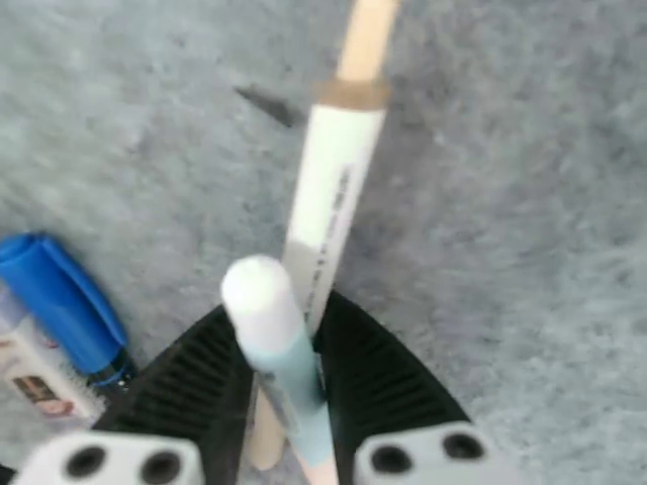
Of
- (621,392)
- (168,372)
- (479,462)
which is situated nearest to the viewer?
(479,462)

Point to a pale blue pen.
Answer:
(274, 334)

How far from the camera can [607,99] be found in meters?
0.079

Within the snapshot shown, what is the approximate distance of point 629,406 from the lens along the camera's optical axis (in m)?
0.128

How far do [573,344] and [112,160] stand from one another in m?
0.115

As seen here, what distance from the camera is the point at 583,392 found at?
0.411 feet

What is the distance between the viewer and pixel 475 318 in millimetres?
112

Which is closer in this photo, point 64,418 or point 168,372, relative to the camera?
point 168,372

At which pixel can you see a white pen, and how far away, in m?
(329, 202), 0.083 m

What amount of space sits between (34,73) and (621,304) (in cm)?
13.1

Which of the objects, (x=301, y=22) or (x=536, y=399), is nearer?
(x=301, y=22)

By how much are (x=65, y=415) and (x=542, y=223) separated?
141 mm

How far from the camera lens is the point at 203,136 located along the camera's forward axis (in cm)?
8.8

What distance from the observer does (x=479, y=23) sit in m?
0.074

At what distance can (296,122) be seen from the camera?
0.085 meters

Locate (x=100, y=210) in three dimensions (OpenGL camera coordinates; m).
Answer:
(-0.047, 0.006, -0.099)

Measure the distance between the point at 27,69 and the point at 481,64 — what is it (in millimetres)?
79

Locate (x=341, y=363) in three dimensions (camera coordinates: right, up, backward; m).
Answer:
(0.005, -0.027, -0.100)

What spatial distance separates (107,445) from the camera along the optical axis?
0.074 m
